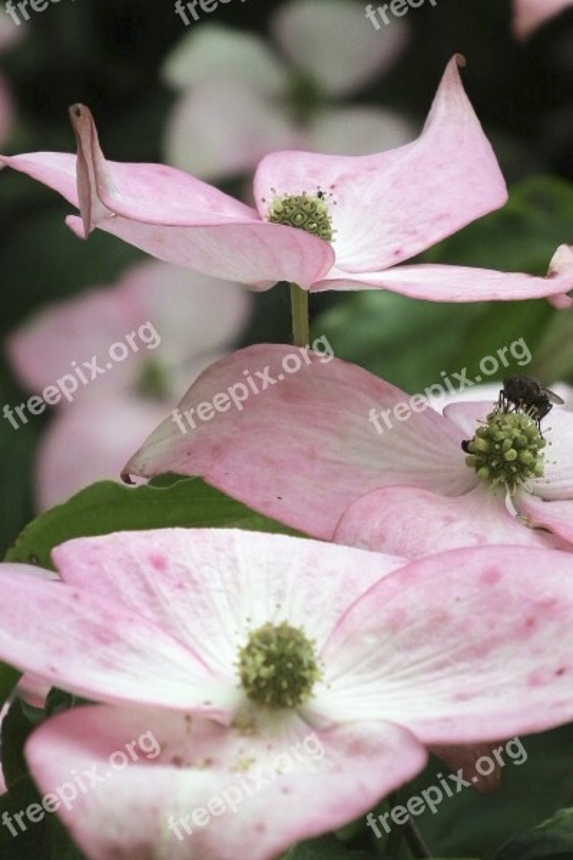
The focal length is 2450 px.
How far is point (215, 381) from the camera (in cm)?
28.4
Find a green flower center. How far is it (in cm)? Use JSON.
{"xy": [278, 667], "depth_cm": 25.2}
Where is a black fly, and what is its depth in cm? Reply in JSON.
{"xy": [527, 397], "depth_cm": 30.0}
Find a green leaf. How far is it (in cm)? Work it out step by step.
Position in the image: (135, 513)
Endpoints: (23, 531), (292, 531)
Size in pixels = 292 − 23 = 269 px
Physical size ≈ 3.1 cm
Depth = focal length × physical size ÷ size in pixels = 2450 × 3.1 ÷ 269 = 28.2 cm
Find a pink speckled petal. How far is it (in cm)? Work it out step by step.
Position in the image: (301, 437)
Endpoints: (161, 426), (461, 452)
Size in pixels = √((461 − 161)² + (452 − 426)²) = 301 px
Physical size ≈ 3.5 cm
Depth = focal length × physical size ÷ size in pixels = 2450 × 3.5 ÷ 301 = 28.5 cm
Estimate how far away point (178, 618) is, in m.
0.255
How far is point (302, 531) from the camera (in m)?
0.275
